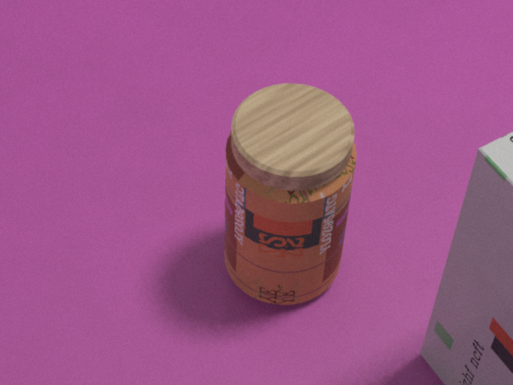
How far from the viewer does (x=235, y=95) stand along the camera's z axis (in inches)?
30.04

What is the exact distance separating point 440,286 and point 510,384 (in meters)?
0.060

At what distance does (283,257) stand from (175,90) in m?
0.191

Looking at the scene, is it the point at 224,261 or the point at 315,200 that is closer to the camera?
the point at 315,200

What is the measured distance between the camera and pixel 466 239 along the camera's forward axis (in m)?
0.546

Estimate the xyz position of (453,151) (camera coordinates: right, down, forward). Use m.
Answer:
(0.127, -0.027, 0.739)

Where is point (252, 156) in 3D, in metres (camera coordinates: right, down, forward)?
(-0.002, -0.018, 0.573)

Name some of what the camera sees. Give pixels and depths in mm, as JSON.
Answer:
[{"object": "jar", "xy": [288, 192], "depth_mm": 580}]

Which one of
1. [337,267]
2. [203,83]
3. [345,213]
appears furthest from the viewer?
[203,83]

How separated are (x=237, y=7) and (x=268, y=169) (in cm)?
27.4

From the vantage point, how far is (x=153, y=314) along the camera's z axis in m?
0.658

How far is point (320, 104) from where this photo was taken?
595 mm

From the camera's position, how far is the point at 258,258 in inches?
24.66

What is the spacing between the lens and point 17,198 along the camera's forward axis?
2.315ft

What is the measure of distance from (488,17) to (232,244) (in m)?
0.295

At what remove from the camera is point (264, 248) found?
61.6cm

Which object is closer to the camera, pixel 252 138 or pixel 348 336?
pixel 252 138

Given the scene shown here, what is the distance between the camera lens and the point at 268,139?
0.580 meters
